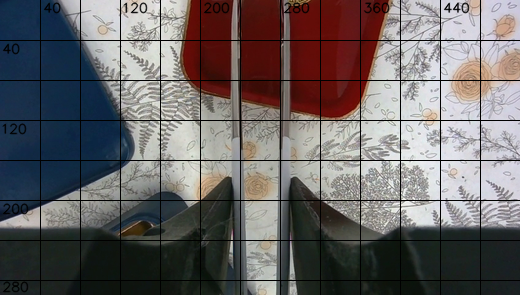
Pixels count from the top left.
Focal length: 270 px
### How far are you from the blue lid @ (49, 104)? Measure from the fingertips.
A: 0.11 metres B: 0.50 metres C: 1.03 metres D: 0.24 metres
D

